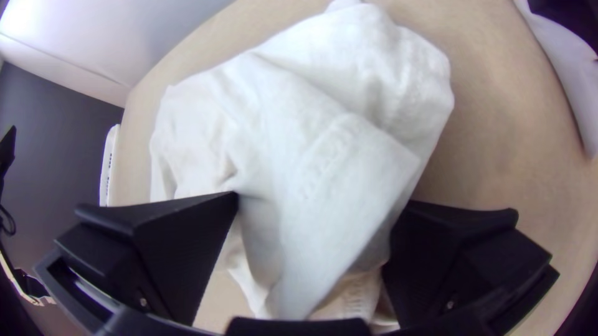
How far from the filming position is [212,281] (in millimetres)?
148

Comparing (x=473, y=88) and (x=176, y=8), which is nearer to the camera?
(x=473, y=88)

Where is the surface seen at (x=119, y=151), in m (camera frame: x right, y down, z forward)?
(-0.480, 0.024, 0.422)

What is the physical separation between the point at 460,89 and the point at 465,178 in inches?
1.72

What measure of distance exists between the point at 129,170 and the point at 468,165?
49.2cm

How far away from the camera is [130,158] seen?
33.4cm

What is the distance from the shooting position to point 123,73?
72.0 cm

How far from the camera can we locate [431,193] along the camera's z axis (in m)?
0.083

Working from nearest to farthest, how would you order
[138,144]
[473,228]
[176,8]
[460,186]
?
[473,228]
[460,186]
[138,144]
[176,8]

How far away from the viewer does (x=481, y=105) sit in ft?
0.246

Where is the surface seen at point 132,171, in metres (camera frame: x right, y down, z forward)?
(-0.315, 0.055, 0.312)

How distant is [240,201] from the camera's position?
100 mm

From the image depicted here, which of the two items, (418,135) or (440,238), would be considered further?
(418,135)

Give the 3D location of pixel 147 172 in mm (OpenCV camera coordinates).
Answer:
(-227, 44, 259)

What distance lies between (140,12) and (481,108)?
0.708 metres

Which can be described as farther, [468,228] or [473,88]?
[473,88]

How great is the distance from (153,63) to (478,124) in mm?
936

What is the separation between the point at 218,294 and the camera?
14.3 cm

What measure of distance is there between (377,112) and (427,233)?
5.1 centimetres

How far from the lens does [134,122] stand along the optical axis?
1.193 feet

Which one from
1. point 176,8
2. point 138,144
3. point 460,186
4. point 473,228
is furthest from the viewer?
point 176,8

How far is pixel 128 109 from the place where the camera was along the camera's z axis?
444 mm

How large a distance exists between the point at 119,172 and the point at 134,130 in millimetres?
152
